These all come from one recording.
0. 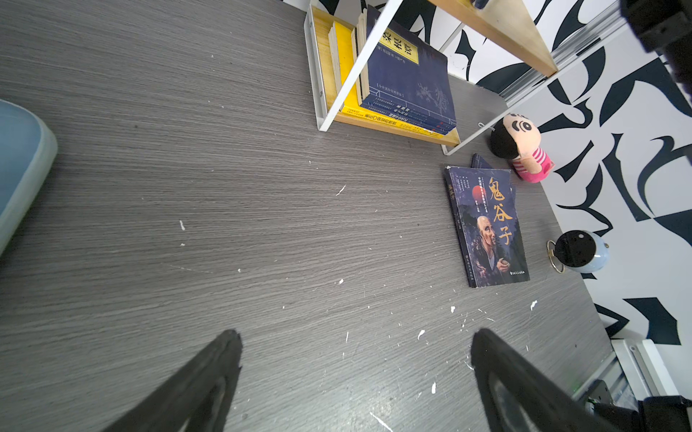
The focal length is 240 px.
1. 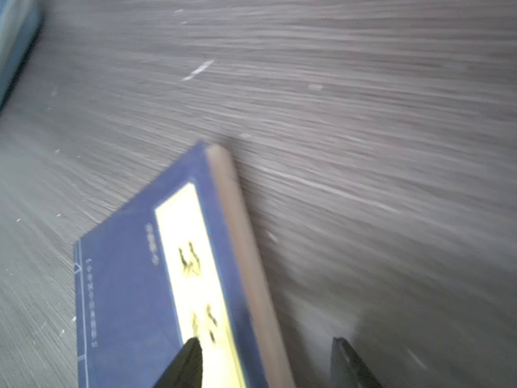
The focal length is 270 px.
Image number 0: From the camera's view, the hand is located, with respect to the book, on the left.
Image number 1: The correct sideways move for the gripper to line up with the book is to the left.
